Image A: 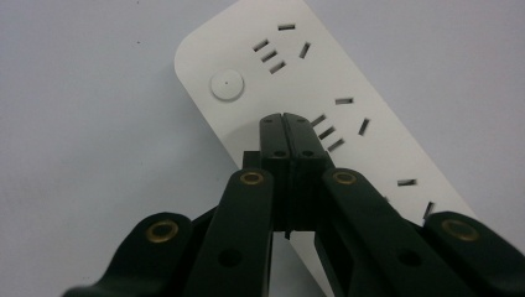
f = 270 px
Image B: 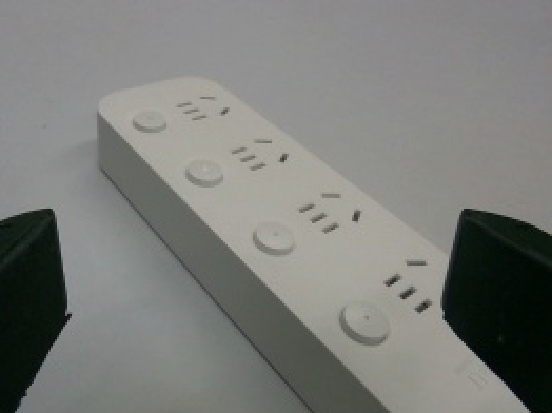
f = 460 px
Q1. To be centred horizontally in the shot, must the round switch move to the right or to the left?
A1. left

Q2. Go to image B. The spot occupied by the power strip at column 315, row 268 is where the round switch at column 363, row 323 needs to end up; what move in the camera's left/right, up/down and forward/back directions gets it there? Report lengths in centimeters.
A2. 1.1 to the left / 1.6 up / 1.7 forward

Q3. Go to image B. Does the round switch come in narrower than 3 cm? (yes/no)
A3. yes

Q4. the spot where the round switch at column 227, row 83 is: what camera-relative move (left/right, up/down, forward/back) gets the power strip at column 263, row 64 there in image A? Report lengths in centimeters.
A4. 1.6 to the left / 0.9 down / 0.3 back

